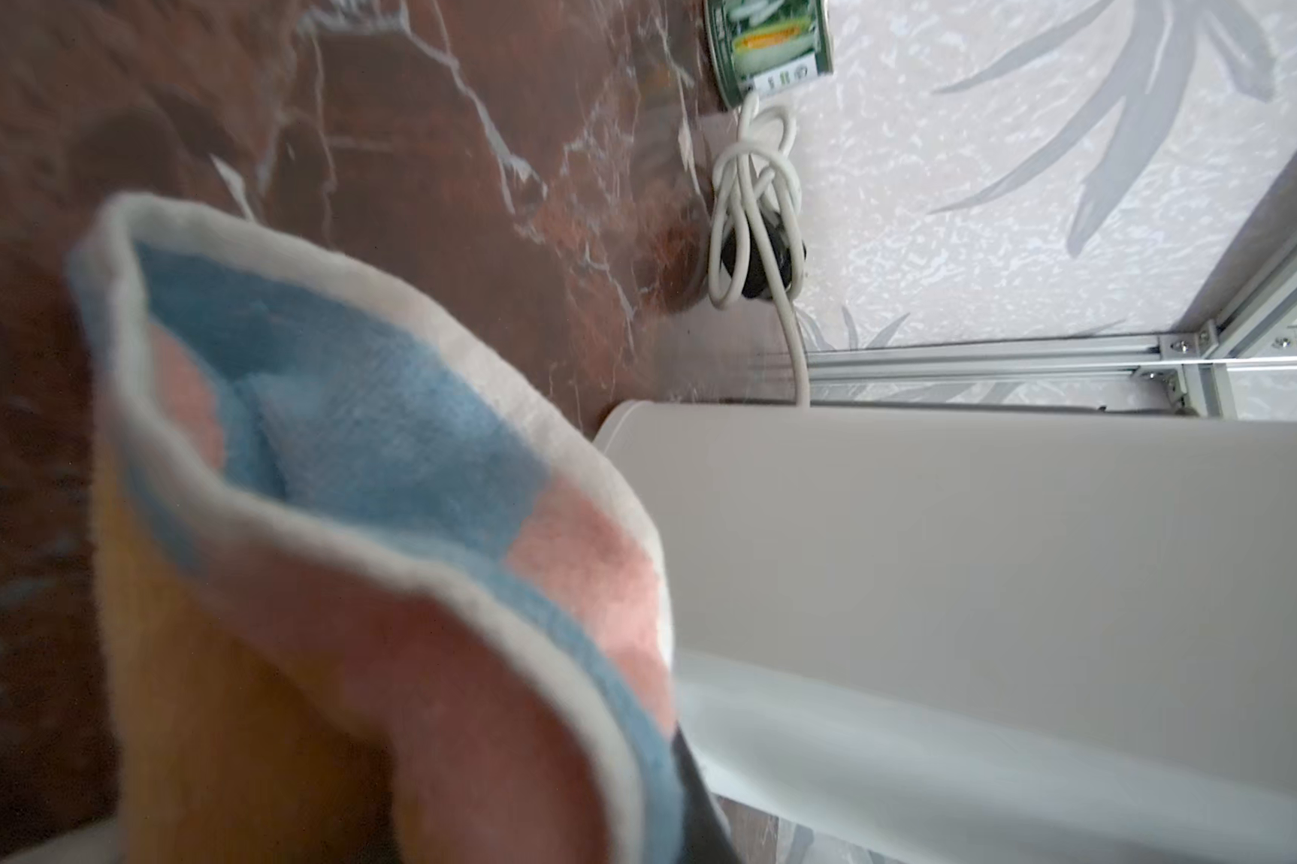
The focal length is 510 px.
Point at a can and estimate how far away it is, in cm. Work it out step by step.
Position in the image: (768, 32)
Opposite edges: (707, 36), (827, 28)
Span in pixels = √((827 − 707)² + (36 − 28)²) = 120 px
Physical span ≈ 6.5 cm
Distance = focal length × physical span ÷ span in pixels = 510 × 6.5 ÷ 120 = 27.6 cm
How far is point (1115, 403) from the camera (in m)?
0.562
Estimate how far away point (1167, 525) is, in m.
0.114
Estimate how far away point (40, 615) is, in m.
0.070
